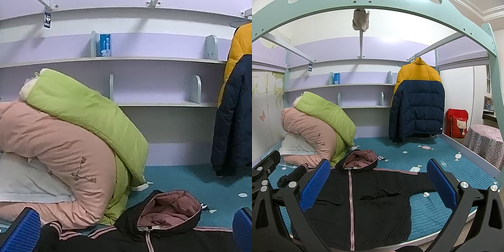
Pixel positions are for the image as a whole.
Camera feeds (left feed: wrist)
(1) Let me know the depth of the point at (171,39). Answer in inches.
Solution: 49.7 in
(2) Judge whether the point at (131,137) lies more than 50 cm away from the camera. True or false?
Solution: true
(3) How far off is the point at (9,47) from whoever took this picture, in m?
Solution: 1.260 m
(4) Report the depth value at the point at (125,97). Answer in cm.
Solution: 130.1 cm
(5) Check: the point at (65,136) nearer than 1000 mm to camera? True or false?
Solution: true
